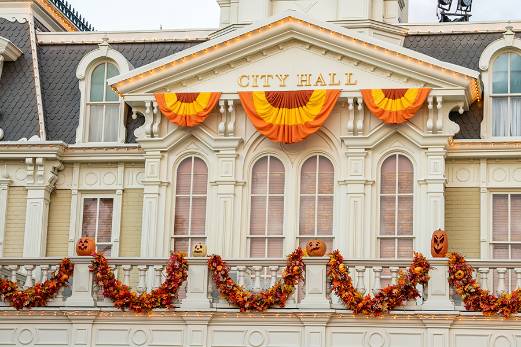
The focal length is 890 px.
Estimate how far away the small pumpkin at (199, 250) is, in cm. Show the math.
Edge pixels: (191, 250), (207, 249)
Actual size ≈ 32.2 cm
Apparent size = √((207 − 191)² + (250 − 249)²) = 16 px
Depth = focal length × actual size / apparent size = 890 × 32.2 / 16 = 1791.1 cm
